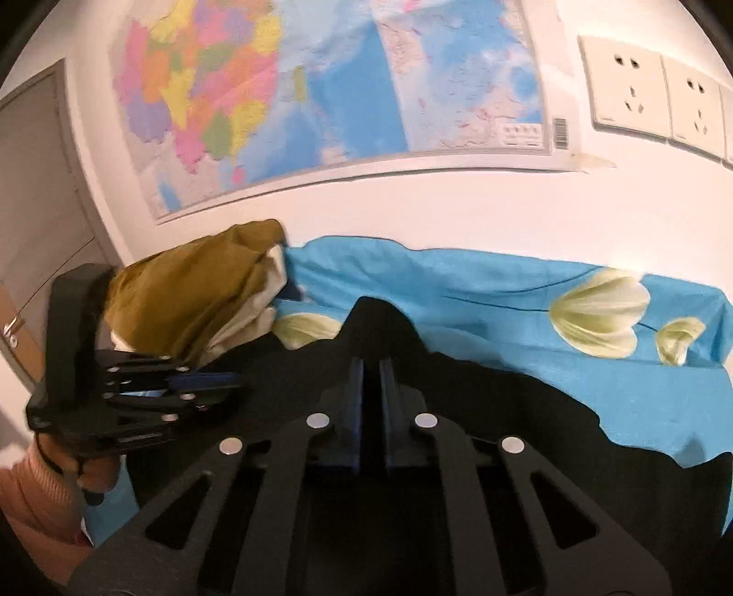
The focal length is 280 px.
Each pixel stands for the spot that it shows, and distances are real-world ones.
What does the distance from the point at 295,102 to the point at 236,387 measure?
0.982 ft

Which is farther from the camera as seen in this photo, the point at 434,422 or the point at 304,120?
the point at 304,120

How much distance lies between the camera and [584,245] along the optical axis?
21.4 centimetres

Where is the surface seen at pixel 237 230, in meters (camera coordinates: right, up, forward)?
(-0.179, 0.092, 0.354)

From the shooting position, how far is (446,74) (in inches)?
7.18

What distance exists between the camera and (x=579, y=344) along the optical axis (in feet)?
0.799

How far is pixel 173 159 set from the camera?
0.426 m

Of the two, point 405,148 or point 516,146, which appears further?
point 405,148

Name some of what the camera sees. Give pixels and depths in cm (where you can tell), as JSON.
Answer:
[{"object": "wall map", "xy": [321, 92], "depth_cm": 24.1}, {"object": "black garment", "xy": [527, 436]}]

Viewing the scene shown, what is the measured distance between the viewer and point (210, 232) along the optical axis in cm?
51.8

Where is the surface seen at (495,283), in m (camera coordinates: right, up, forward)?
(0.132, 0.014, 0.273)

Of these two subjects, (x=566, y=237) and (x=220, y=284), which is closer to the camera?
(x=566, y=237)

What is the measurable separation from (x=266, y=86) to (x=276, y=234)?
0.696 ft

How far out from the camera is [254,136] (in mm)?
315

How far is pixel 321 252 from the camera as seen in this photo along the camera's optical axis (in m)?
0.375

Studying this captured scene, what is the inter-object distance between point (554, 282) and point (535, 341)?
7.1cm

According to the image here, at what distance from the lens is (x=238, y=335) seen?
0.293 meters

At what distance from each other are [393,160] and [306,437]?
26.7cm
